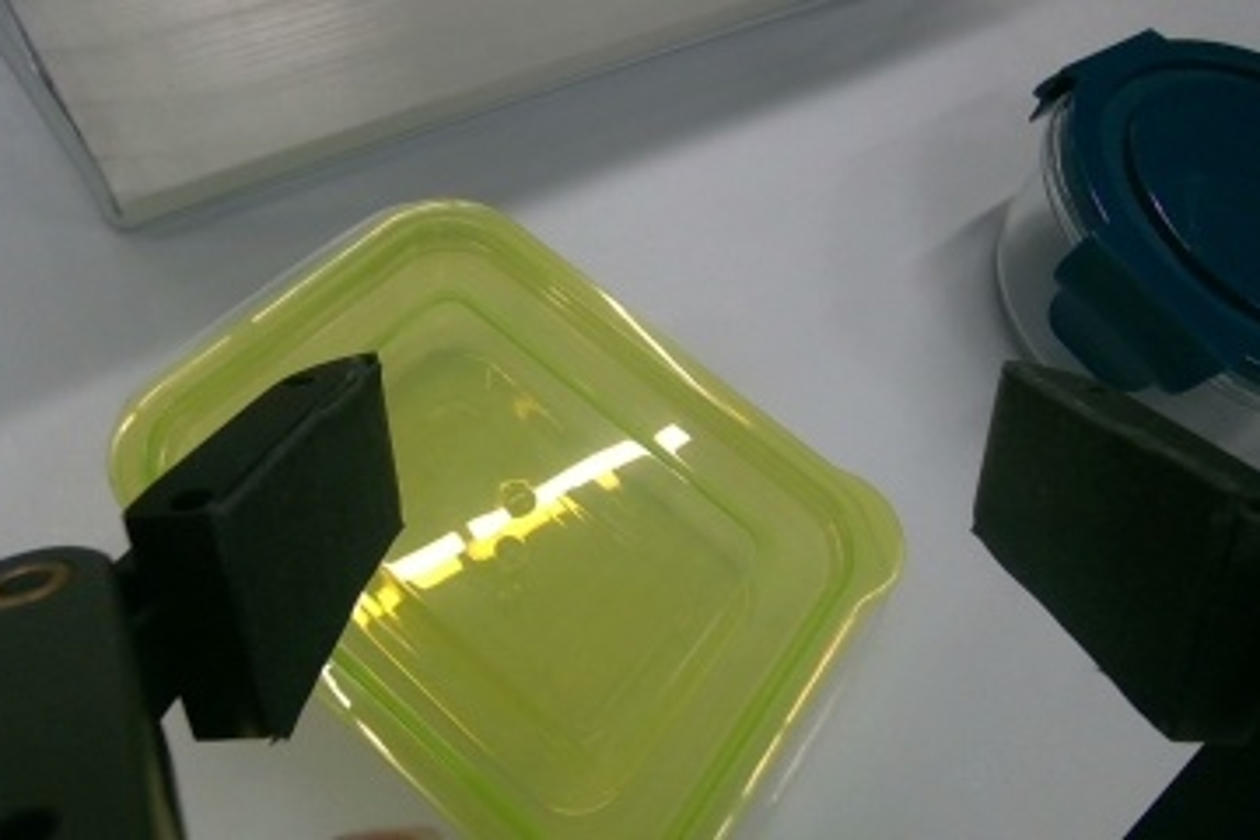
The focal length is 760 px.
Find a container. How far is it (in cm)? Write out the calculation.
Location: (579, 596)
Edge pixels: (347, 727), (645, 325)
Size in the image = sqrt((645 - 347)**2 + (727 - 325)**2) = 500 px
Actual size ~ 14.6 cm
Distance from the camera = focal length * actual size / size in the image = 760 * 14.6 / 500 = 22.2 cm
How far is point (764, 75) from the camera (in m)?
0.323
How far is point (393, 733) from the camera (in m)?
0.184
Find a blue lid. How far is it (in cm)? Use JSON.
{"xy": [1244, 208], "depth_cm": 22.7}
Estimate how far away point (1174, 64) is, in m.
0.256
